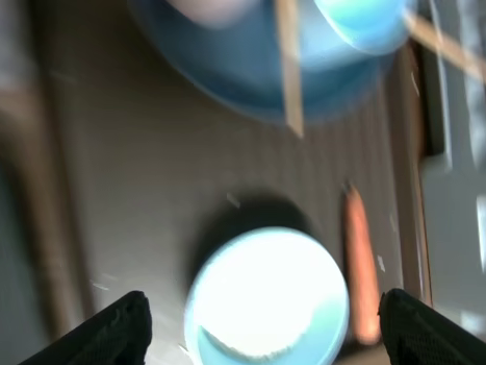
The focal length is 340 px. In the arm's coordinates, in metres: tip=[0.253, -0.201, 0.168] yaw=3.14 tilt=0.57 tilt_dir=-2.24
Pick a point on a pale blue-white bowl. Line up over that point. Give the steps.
Pale blue-white bowl: at (307, 359)
Where the gripper would land: (176, 228)
Offset right in the picture ≈ 0.110 m
Offset up in the picture ≈ -0.116 m
Picture right, in the arm's axes = (cos(yaw), sin(yaw)) = (cos(3.14), sin(3.14)) = (-1.000, 0.002)
Picture up, in the arm's axes = (-sin(yaw), cos(yaw)) = (-0.002, -1.000)
Move = offset right × picture right + offset up × picture up = 0.110 × (-1.000, 0.002) + (-0.116) × (-0.002, -1.000) = (-0.110, 0.116) m
Goal = tip + move = (0.253, -0.201) + (-0.110, 0.116) = (0.143, -0.085) m
Length of the move = √((-0.110)² + 0.116²) = 0.160 m
Lined up before the move (within 0.02 m)? 0.160 ≥ 0.02, so no
